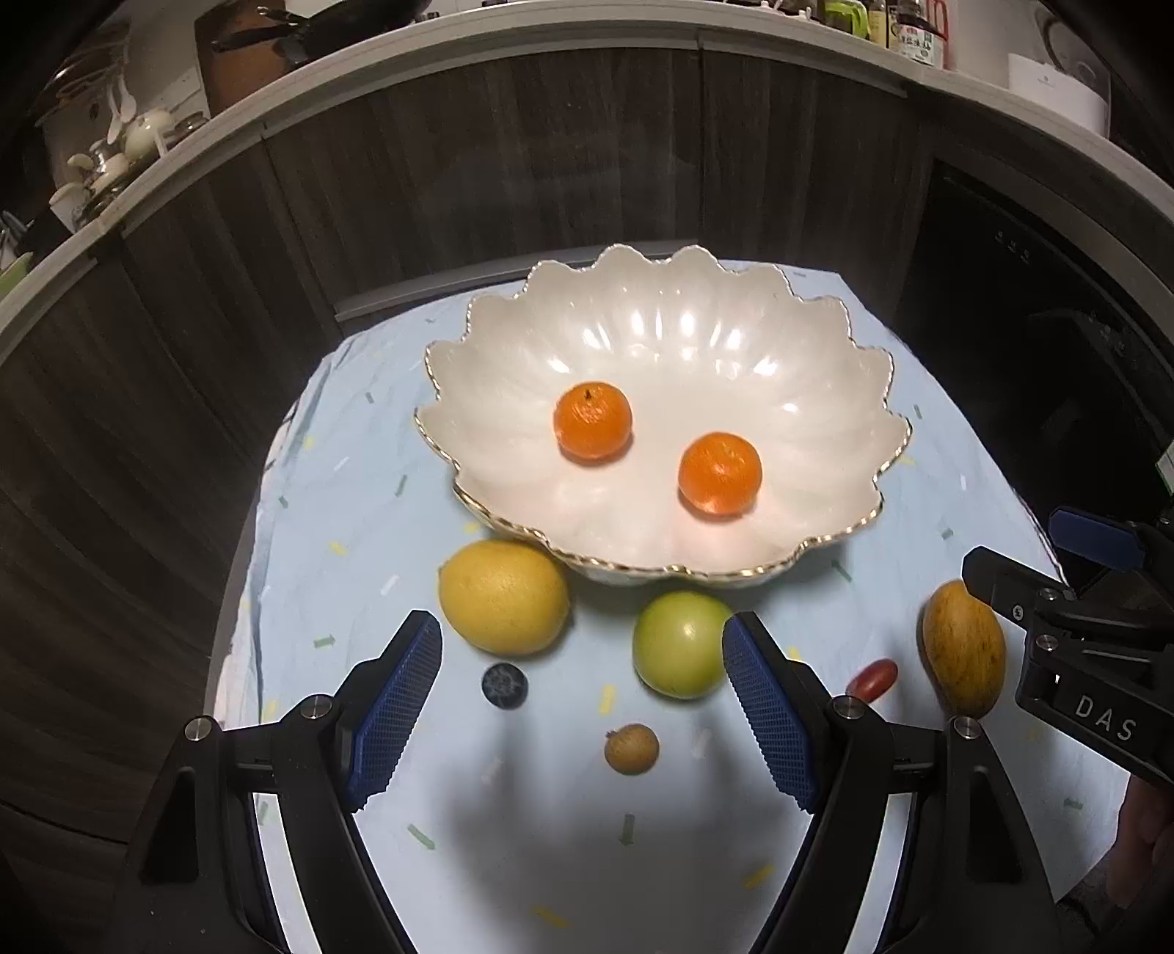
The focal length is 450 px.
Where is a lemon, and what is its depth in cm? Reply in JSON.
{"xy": [503, 594], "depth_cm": 18.1}
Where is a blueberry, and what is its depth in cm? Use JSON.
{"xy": [503, 684], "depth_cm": 19.4}
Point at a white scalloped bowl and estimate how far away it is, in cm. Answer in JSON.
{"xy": [706, 346], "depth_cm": 32.3}
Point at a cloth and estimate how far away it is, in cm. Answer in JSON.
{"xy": [495, 829], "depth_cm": 16.0}
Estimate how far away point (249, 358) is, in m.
0.62
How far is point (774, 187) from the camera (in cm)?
50.7
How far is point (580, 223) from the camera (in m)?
0.55
